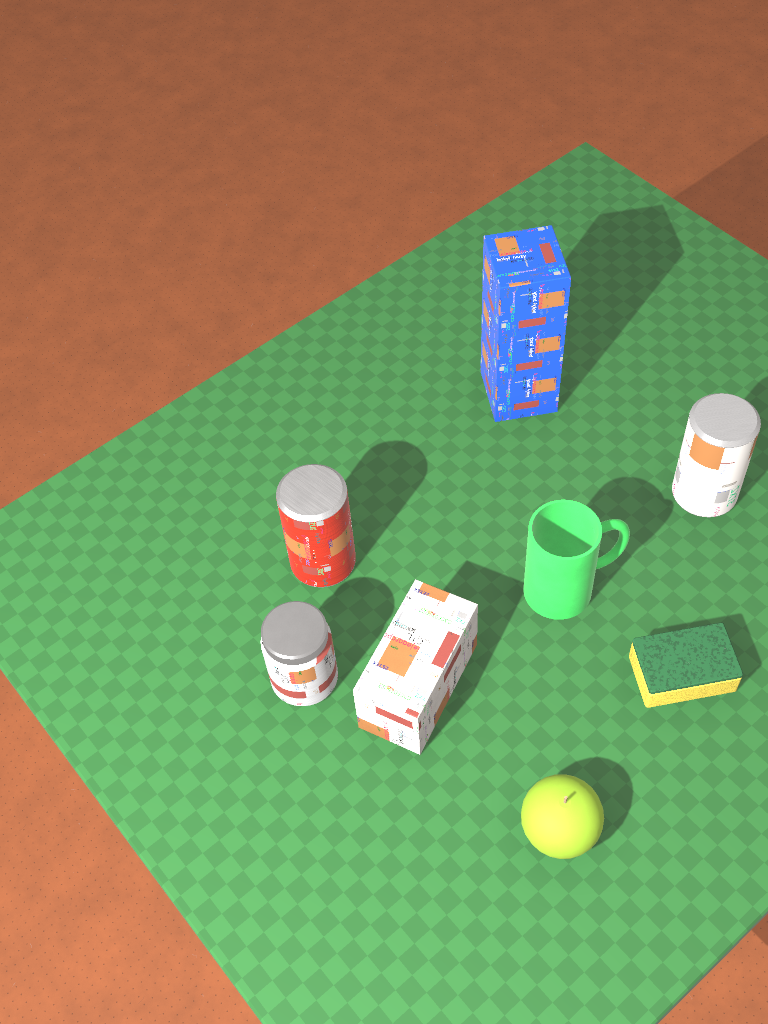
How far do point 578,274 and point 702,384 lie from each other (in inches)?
8.37

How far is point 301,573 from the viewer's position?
1181mm

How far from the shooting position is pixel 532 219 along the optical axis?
1485 mm

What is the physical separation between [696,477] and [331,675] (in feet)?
1.319

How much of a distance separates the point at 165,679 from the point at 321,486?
23.8 cm

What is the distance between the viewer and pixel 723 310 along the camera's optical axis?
4.535 ft

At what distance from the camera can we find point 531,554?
1105mm

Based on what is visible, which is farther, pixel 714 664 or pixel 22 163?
pixel 22 163

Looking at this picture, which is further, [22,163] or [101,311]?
[22,163]

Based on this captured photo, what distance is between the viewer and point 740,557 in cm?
119.2

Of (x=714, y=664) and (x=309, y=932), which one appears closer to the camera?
(x=309, y=932)

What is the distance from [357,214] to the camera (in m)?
2.903

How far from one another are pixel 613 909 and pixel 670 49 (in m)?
2.765

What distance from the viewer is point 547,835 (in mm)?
988

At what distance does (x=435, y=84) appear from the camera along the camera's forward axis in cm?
317.8

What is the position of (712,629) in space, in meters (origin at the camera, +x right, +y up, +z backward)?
(0.301, -0.108, -1.109)

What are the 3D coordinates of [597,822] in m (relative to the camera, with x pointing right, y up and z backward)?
(0.176, -0.255, -0.994)
